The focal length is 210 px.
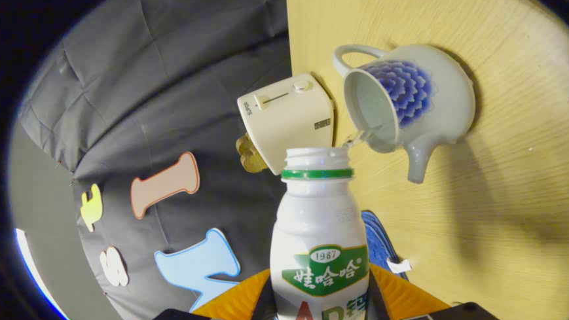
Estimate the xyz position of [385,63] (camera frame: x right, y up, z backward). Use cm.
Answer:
(5.4, 6.5, -9.8)

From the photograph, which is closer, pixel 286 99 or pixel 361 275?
pixel 361 275

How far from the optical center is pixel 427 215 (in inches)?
8.07

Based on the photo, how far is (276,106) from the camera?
369 millimetres

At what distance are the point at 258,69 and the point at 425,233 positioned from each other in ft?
2.034

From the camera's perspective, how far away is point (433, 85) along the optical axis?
86mm

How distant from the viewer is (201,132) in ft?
2.044

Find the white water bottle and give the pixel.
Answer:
(320, 260)

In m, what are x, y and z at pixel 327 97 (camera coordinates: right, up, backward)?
(0.076, 0.134, -0.371)

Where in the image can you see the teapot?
[421,103]

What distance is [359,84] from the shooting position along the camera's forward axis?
0.414ft

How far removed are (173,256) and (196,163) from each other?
0.342 meters

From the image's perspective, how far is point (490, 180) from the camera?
0.098 metres

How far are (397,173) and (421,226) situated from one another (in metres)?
0.092

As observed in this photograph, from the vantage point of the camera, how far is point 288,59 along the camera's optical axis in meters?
0.581

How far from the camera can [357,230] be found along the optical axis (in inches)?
3.73

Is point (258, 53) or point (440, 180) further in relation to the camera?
point (258, 53)

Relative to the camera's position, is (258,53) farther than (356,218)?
Yes

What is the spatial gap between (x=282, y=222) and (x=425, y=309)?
0.294 ft

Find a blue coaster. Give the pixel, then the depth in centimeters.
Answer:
(380, 237), 37.3 centimeters
